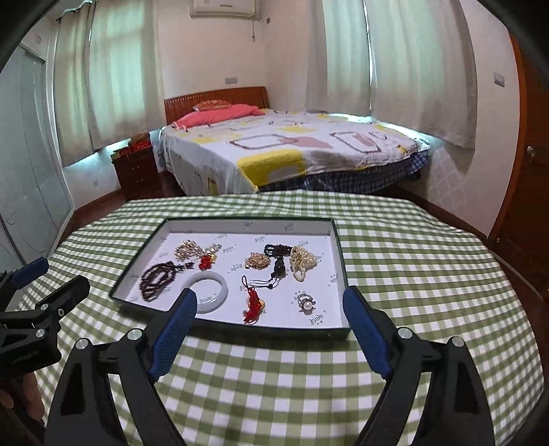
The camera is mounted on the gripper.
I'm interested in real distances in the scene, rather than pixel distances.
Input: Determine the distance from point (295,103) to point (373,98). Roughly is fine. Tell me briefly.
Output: The straight-line distance between point (295,103) and point (373,98) is 1094 millimeters.
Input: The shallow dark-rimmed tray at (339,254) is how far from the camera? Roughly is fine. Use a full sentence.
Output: The shallow dark-rimmed tray at (339,254) appears at a camera distance of 288 millimeters.
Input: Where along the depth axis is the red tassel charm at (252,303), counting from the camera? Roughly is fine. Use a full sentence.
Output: Along the camera's viewing axis, the red tassel charm at (252,303) is 255 millimeters out.
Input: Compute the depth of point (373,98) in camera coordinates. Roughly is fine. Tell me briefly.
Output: Point (373,98) lies at roughly 1293 millimeters from the camera.
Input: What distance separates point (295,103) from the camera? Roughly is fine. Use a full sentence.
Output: Seen from the camera, point (295,103) lies at a depth of 2134 millimeters.
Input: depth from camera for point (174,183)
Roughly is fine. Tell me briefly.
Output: The camera's distance to point (174,183) comes out to 2065 millimeters.
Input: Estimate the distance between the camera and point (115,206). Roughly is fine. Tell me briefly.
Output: The image puts point (115,206) at a depth of 1801 millimeters.
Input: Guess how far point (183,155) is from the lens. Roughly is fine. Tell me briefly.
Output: The camera is separated from point (183,155) by 1072 millimeters.
